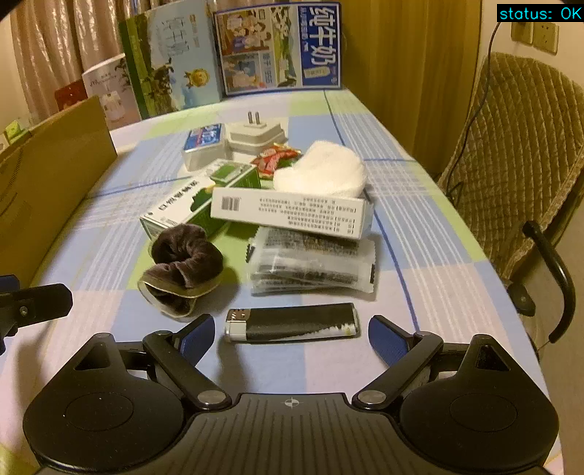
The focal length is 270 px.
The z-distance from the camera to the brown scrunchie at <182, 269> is 0.17m.
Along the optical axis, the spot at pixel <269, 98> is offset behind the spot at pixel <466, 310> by 0.37m.
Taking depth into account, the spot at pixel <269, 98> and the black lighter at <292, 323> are 0.54m apart.
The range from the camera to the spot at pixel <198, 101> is 0.54m.
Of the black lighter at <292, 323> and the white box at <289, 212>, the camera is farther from the white box.
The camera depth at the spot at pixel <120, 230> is 0.26m.
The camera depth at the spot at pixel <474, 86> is 0.61m.
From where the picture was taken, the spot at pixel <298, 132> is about 0.39m away.
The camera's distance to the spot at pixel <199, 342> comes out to 0.11m.
